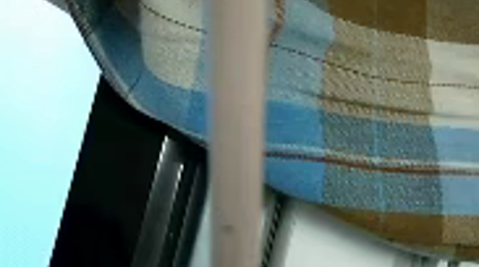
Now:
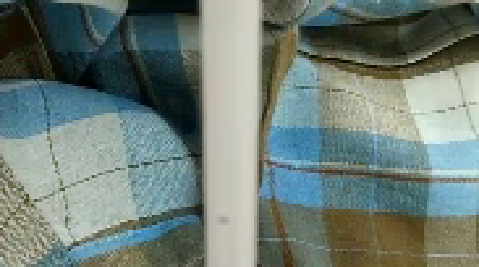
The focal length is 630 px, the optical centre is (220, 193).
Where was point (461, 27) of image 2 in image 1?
out of view
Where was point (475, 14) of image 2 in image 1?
out of view
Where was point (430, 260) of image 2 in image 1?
out of view
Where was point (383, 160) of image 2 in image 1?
out of view
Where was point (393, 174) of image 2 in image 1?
out of view
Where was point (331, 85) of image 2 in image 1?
out of view
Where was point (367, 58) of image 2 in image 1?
out of view
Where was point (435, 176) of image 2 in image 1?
out of view
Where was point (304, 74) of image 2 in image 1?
out of view
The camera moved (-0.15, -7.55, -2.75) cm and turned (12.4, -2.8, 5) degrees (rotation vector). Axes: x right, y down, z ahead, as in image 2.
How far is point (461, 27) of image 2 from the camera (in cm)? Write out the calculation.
Match in image 1: out of view, so can't triangulate
Depth by eye ≈ 37.0 cm
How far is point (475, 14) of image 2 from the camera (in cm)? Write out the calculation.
Match in image 1: out of view, so can't triangulate
Depth by eye ≈ 36.6 cm
